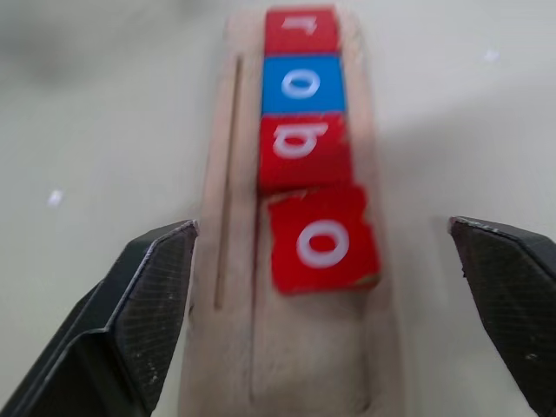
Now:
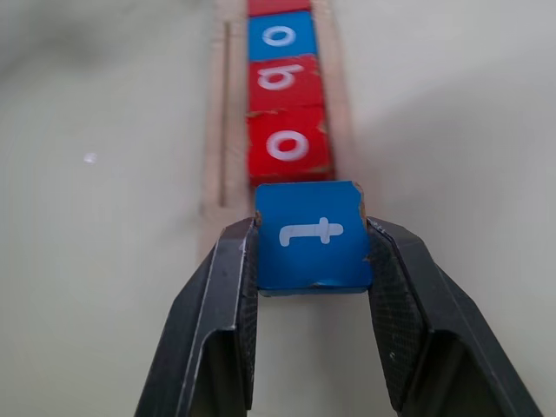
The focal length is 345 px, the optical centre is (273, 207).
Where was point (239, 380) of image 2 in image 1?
on the gripper
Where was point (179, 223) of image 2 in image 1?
hidden
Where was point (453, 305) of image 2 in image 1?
on the gripper
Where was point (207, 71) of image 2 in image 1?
[210, 118]
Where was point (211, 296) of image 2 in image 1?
on the gripper
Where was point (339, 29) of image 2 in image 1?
[371, 81]
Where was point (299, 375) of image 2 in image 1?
out of view
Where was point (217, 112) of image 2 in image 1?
[219, 176]
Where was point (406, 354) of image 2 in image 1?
on the gripper
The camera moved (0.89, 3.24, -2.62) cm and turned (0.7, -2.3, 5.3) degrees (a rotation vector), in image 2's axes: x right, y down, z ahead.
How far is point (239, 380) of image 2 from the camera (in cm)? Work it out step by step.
Same point in image 1: it moves with the camera, so can't triangulate
Depth ≈ 6.4 cm
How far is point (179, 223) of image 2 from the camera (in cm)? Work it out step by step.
Same point in image 1: hidden, so can't triangulate
Depth ≈ 12.7 cm
